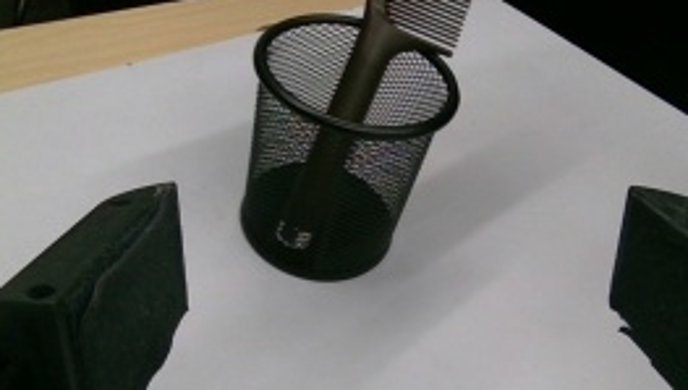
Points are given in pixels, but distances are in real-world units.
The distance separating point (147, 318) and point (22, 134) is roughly 27.6 centimeters.
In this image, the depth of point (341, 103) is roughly 27.4 centimeters.
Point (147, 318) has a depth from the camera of 8.7 centimeters.
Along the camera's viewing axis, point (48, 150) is 31.2 centimeters out.
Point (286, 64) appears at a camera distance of 27.7 centimeters.
